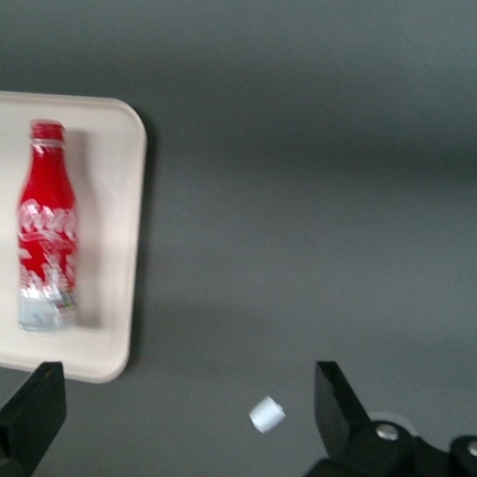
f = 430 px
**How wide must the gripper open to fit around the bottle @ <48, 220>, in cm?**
5.1cm.

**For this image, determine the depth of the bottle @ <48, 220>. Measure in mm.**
377mm.

